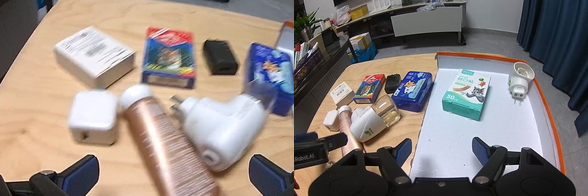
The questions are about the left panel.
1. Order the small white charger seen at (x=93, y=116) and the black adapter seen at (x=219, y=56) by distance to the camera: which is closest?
the small white charger
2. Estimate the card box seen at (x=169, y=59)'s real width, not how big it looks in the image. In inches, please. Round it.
2 in
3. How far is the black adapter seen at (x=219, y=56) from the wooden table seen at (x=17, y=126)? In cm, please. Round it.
23 cm
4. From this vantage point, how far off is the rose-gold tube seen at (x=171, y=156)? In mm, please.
192 mm
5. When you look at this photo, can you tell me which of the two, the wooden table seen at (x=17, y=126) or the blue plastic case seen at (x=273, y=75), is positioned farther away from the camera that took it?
the blue plastic case
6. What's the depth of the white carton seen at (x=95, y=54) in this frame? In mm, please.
250 mm
